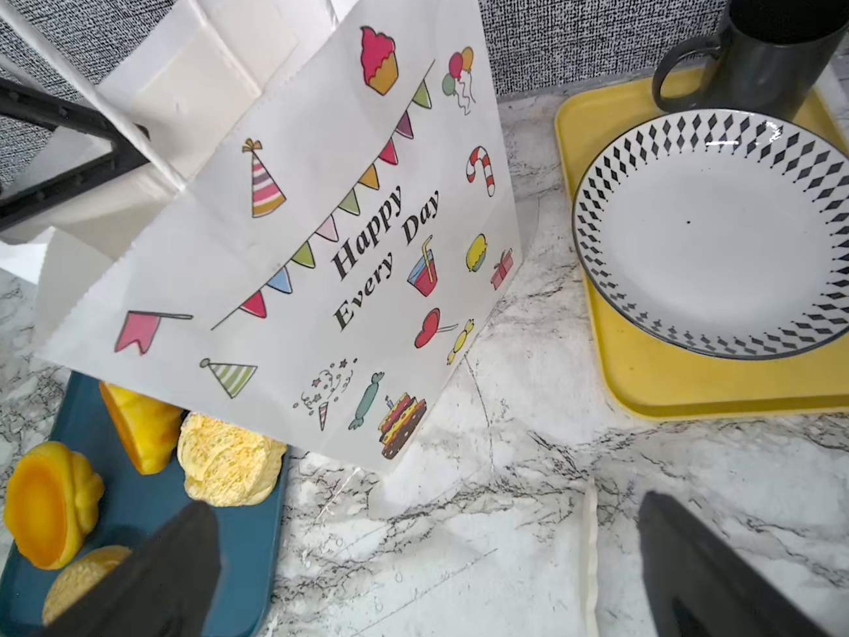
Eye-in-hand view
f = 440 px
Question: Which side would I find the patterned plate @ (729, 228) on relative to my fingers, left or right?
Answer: right

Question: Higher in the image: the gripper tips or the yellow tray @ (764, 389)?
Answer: the yellow tray @ (764, 389)

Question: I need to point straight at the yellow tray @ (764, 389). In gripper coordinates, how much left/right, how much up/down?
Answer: right: 9.4 inches, then down: 4.5 inches

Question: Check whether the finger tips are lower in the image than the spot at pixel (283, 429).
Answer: yes

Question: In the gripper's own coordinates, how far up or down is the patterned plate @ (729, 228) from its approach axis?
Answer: down: 1.4 inches

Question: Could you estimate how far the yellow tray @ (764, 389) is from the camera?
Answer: approx. 12.2 inches

